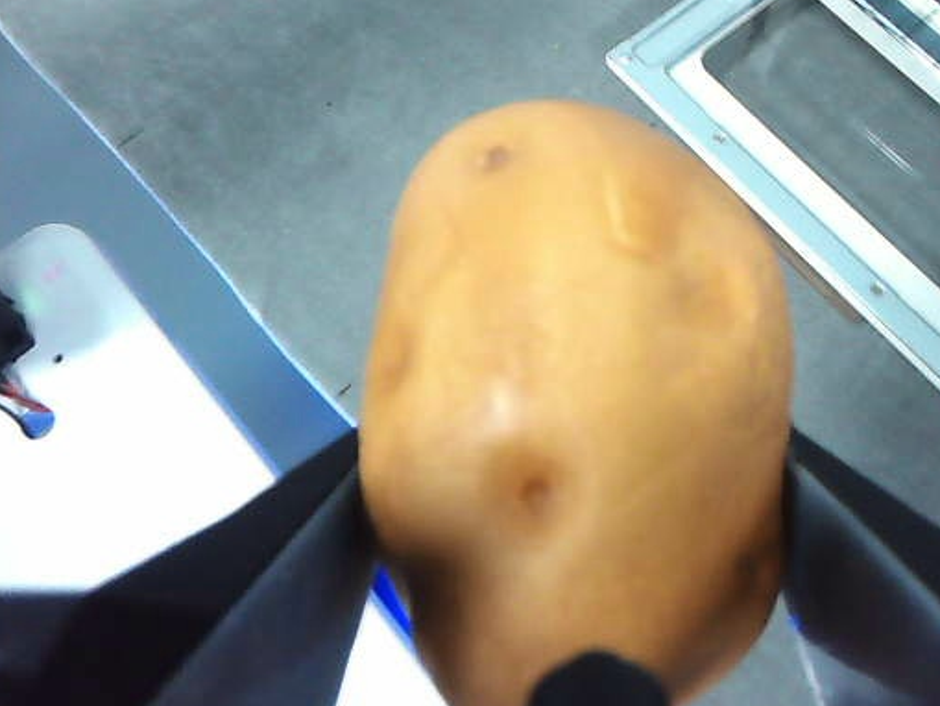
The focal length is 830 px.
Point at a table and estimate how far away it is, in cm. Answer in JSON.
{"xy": [353, 58], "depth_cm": 54.6}
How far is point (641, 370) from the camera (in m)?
0.088
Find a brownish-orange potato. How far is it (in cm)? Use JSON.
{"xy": [573, 372], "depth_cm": 8.7}
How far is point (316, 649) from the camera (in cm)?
9.8
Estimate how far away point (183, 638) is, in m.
0.071
